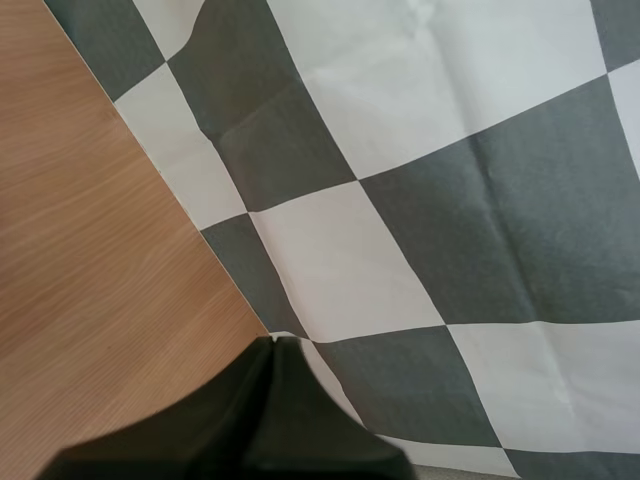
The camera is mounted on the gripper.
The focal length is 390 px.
The actual distance between the spot at (333, 365) and the spot at (289, 132) is close to 0.275 m.
In terms of distance to the camera, between the spot at (131, 104) and the spot at (568, 303) the larger belongs to the spot at (131, 104).
The segment joining the spot at (231, 65) and the spot at (131, 104) has a length of 0.155 m.
From the lens, the spot at (231, 65) is about 0.295 m away.
The distance between the camera and the spot at (384, 185) comes out to 0.278 m.
Measured from the camera, the spot at (68, 116) is 0.361 m away.
